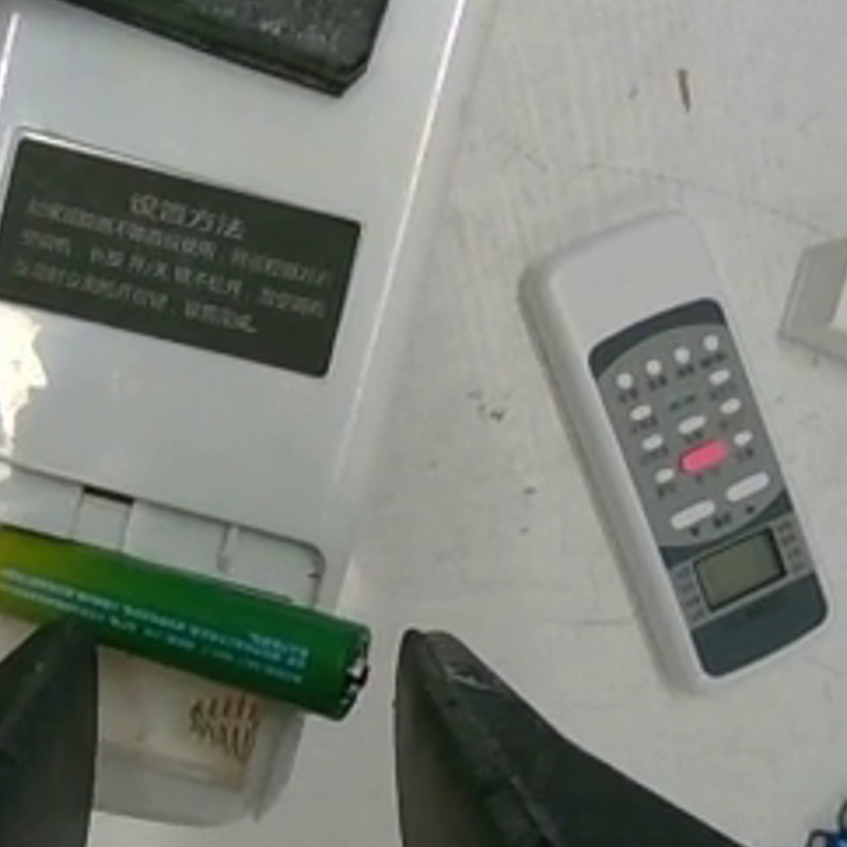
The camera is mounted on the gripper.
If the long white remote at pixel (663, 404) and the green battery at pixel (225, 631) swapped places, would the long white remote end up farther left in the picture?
yes
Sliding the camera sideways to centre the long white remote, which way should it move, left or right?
right
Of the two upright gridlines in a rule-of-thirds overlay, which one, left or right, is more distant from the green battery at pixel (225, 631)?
right
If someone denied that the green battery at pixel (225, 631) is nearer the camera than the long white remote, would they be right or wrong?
wrong
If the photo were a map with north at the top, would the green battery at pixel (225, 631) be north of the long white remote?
no
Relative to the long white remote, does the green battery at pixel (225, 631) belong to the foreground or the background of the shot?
the foreground
